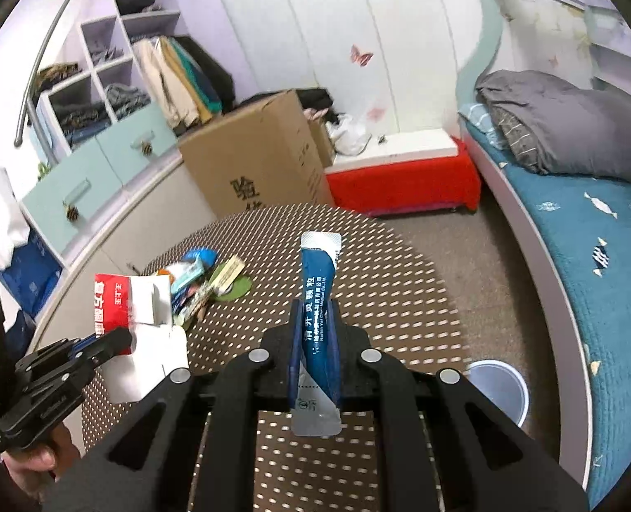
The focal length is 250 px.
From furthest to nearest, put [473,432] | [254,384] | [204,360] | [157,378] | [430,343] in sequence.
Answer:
[204,360] > [430,343] > [157,378] > [254,384] > [473,432]

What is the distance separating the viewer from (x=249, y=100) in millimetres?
1166

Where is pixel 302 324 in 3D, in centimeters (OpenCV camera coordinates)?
(-0.5, 2.9, 10.4)

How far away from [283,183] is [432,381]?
929mm

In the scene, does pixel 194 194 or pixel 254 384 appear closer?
pixel 254 384

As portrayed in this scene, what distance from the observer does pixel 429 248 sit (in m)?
1.171

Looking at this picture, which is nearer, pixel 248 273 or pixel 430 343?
pixel 430 343

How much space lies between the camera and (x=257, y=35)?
3.290 ft

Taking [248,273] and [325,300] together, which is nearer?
[325,300]

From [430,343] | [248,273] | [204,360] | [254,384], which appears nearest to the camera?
[254,384]

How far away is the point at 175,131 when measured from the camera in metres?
0.958

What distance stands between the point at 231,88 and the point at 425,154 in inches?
42.58

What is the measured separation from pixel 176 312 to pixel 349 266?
0.756ft

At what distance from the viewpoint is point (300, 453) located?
0.523 feet

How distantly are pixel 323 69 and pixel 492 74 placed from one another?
948mm

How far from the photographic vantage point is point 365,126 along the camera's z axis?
52.08 inches

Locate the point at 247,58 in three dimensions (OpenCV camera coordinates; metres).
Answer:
(-0.396, -1.146, 1.113)

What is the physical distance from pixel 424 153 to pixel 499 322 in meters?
0.848

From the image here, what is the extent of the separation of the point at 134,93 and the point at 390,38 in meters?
1.278

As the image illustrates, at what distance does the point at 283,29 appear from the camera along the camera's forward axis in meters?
0.969

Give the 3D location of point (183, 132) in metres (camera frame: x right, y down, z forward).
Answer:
(-0.644, -0.593, 1.007)

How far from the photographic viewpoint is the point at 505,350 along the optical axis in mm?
702

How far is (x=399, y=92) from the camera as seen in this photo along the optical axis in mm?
1144
